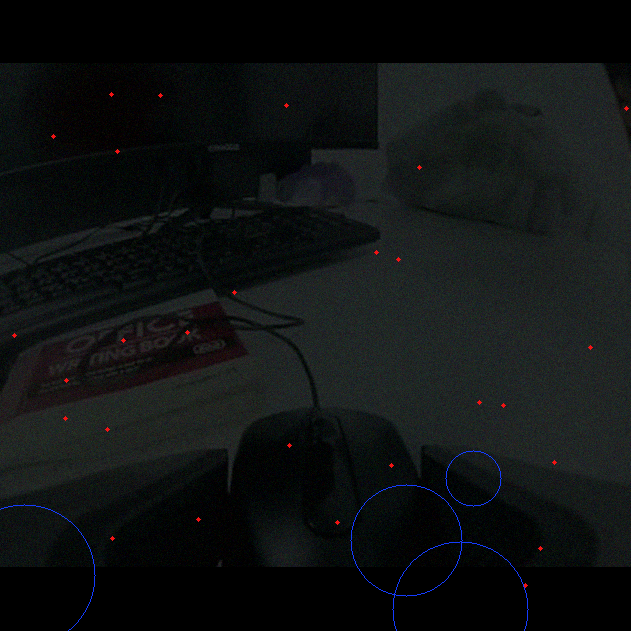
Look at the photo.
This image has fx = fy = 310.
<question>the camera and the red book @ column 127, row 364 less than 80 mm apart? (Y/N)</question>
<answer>N</answer>
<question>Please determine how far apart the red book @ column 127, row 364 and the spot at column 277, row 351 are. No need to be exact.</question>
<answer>Roughly 84 mm.</answer>
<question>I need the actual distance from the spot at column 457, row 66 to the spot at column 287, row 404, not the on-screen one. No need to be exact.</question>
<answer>Estimated: 764 mm.</answer>
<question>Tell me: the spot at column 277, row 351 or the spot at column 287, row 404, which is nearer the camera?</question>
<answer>That's the spot at column 287, row 404.</answer>
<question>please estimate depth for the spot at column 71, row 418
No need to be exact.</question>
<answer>Its depth is about 119 mm.</answer>
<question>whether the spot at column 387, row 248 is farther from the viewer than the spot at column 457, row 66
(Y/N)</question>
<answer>N</answer>
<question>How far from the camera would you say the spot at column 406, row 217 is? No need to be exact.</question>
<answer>I'd estimate 506 mm.</answer>
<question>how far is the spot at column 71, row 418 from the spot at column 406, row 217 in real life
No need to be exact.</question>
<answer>That's roughly 516 mm.</answer>
